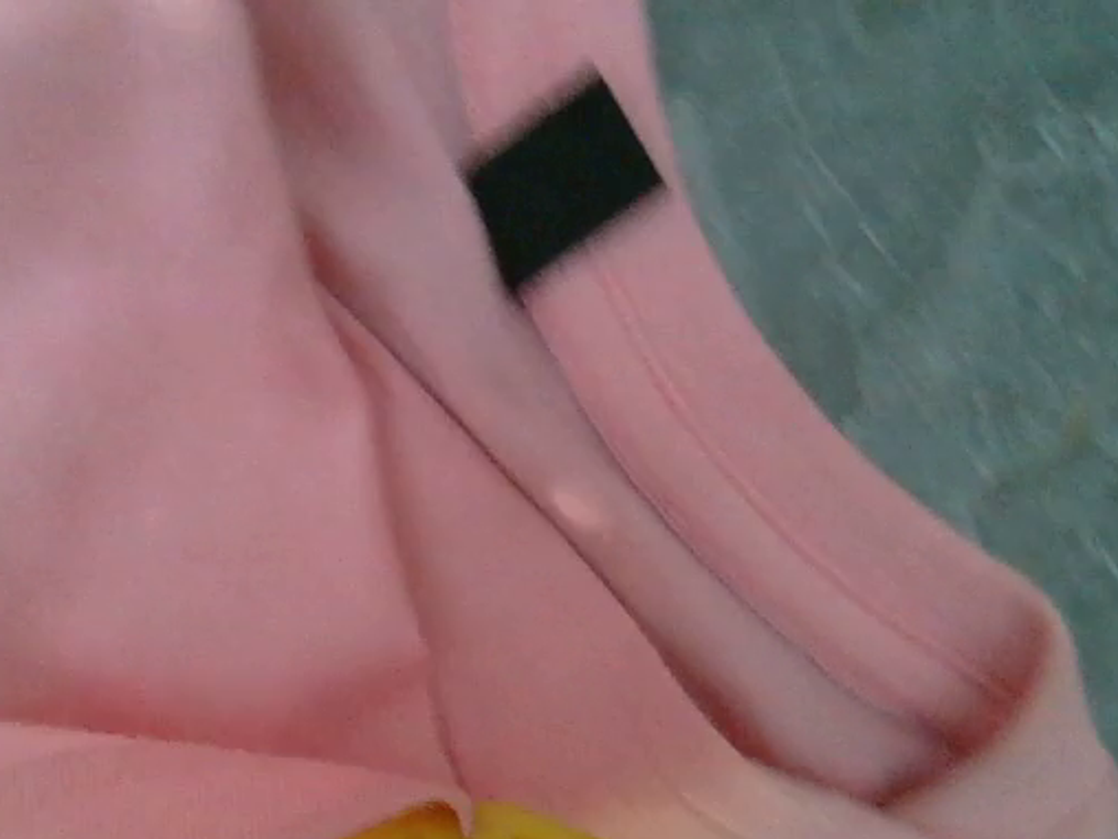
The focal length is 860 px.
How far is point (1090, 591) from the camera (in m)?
0.109
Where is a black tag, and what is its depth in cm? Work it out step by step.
Pixel: (564, 177)
Edges: (489, 235), (632, 129)
Size in pixels = √((632 - 489)² + (235 - 129)²) = 178 px
Real size ≈ 2.1 cm
Depth = focal length · real size / size in pixels = 860 · 2.1 / 178 = 10.1 cm
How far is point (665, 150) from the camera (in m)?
0.102
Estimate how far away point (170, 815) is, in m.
0.111
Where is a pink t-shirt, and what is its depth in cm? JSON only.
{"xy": [89, 443], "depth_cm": 10.7}
